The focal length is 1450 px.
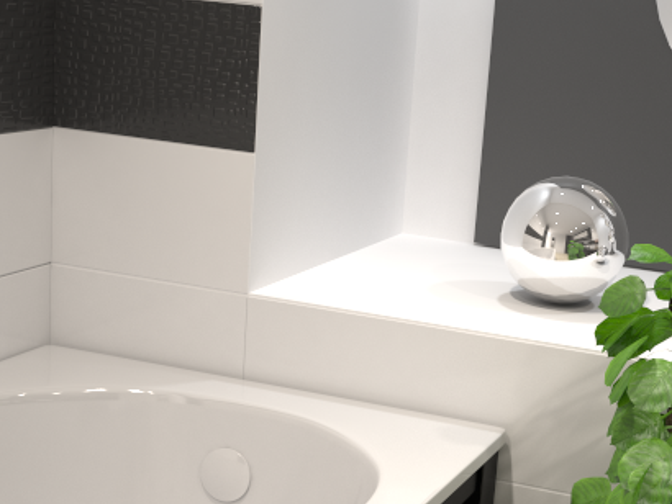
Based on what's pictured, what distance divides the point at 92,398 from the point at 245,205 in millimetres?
472

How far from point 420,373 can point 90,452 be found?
0.65 m

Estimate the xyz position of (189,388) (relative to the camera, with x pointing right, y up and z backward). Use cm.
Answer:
(-28, -27, -282)

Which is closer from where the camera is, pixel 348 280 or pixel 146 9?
pixel 146 9

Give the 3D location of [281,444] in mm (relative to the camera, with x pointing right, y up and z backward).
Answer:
(-102, -361, -2720)

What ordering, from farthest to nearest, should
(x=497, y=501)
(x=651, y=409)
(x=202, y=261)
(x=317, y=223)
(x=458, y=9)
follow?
(x=458, y=9), (x=317, y=223), (x=202, y=261), (x=497, y=501), (x=651, y=409)

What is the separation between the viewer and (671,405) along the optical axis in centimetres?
219

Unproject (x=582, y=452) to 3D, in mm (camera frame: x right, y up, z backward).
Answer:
(458, -373, -2658)

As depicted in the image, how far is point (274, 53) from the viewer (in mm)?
2855

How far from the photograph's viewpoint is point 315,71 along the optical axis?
120 inches

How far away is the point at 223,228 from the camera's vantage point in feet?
9.47

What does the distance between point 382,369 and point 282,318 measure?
0.74 feet

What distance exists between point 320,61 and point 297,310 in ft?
1.81

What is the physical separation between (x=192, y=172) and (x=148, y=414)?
1.58ft

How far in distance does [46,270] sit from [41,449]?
0.44 meters

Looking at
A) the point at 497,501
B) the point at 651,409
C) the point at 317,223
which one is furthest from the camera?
the point at 317,223

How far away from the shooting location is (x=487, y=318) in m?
2.81

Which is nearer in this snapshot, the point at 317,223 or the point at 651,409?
the point at 651,409

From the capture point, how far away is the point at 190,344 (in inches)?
116

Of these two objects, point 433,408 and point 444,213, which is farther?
point 444,213

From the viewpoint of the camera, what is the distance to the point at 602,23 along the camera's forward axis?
3345 millimetres

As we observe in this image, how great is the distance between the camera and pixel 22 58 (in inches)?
114

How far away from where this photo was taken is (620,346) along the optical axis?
97.2 inches
